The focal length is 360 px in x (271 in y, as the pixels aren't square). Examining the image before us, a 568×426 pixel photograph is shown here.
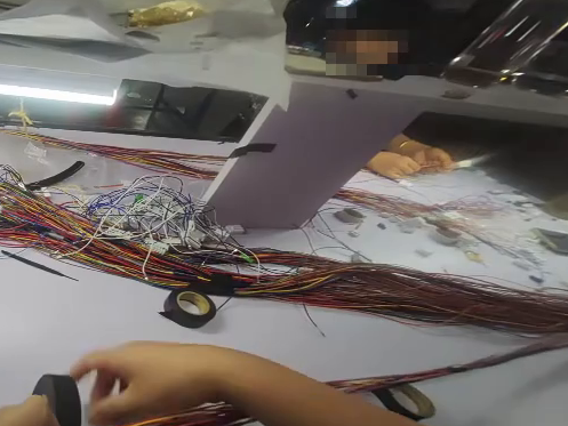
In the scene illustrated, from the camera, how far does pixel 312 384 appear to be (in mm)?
290

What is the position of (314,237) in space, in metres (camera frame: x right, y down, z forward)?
(0.050, 0.059, 0.809)

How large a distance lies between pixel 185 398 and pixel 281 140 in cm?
47.3

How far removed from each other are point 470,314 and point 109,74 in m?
0.71

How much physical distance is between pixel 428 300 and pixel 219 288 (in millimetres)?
349

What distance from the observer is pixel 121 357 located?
0.28 m

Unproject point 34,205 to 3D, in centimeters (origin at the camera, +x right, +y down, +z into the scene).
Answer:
(-34.7, -1.3, 46.6)

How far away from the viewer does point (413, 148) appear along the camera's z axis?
1.39 metres

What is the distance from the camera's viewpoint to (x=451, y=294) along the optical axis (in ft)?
2.62

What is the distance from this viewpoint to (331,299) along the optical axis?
64.2 centimetres

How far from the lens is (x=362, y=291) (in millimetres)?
692

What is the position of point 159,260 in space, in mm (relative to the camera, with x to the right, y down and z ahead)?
(-159, 94, 519)

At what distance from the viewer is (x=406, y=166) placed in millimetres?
1264

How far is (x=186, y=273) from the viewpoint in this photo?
0.53m

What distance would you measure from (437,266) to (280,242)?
1.043 feet

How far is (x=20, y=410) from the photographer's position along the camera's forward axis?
6.64 inches
